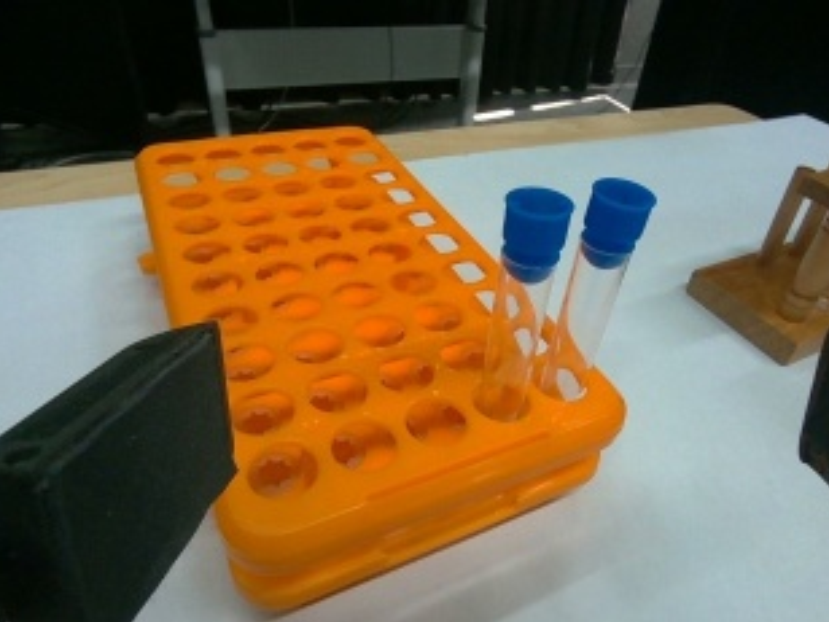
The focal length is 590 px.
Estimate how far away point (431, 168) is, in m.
0.42
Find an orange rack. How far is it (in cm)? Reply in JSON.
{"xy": [310, 251], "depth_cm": 23.6}
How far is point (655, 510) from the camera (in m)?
0.21
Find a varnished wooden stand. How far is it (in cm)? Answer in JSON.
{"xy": [763, 289], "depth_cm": 31.0}
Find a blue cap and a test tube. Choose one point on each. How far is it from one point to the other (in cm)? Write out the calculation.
Blue cap: pixel (536, 208), depth ≈ 13.9 cm
Test tube: pixel (620, 205), depth ≈ 14.4 cm
Difference across the image ≈ 2.1 cm
Depth difference = 14.4 − 13.9 = 0.5 cm
Straight-line distance = √(difference across the image² + depth difference²) = √(2.1² + 0.5²) = 2.2 cm
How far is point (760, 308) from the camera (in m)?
0.29
